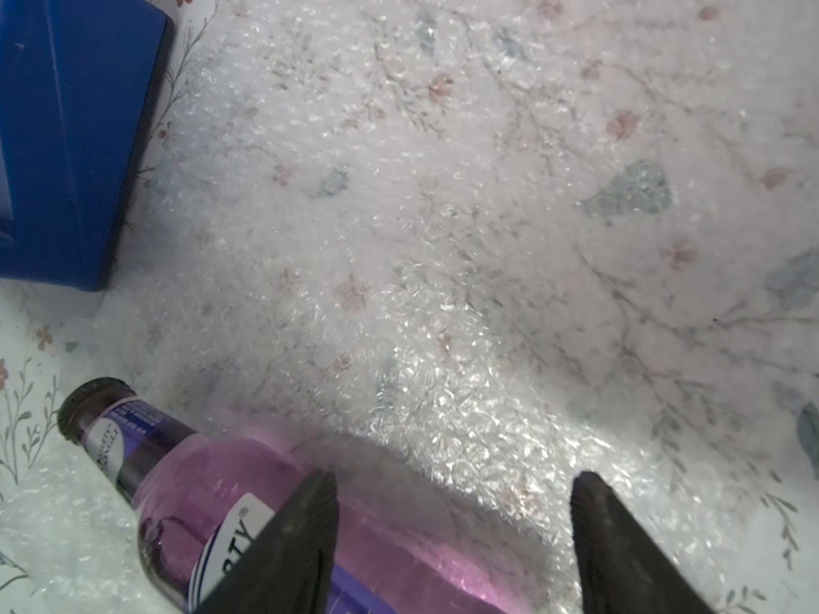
The blue tape dispenser and the bubble wrap at (x=443, y=187) differ in distance from the gripper's fingertips, and the farther object is the blue tape dispenser.
The bottle is placed, relative to the blue tape dispenser, to the right in this shot.
Vertical direction in the photo, the bottle to the blue tape dispenser: up.
